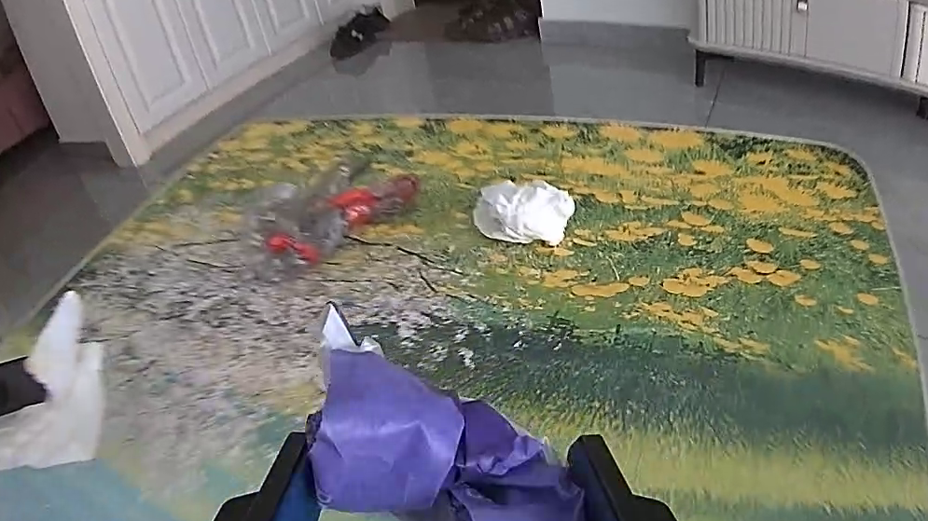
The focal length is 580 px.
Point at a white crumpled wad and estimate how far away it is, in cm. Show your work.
Pixel: (525, 211)
Opposite edges: (522, 243), (526, 181)
Size in the image = √((526 - 522)² + (243 - 181)²) = 62 px
Real size ≈ 3.5 cm
Depth = focal length × real size / size in the image = 580 × 3.5 / 62 = 32.7 cm
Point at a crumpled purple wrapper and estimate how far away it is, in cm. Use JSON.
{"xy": [446, 465], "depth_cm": 10.2}
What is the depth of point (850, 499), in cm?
16.9
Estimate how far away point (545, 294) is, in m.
0.292
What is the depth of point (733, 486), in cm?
19.0
